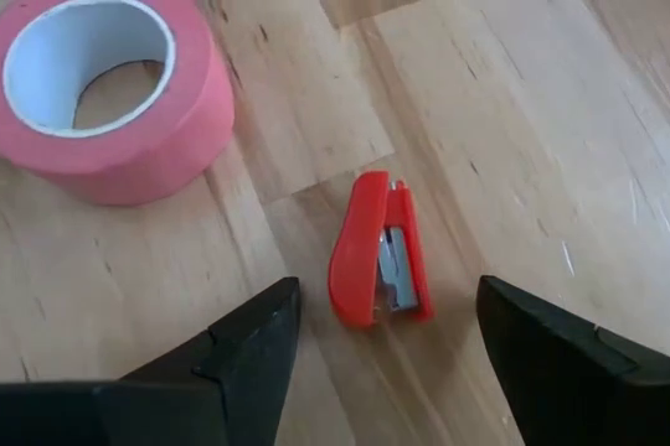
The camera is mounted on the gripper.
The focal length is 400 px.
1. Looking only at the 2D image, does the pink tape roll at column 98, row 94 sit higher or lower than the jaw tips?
Higher
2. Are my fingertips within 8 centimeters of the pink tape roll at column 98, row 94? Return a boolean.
False
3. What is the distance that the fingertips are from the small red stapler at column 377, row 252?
approx 0.012 meters
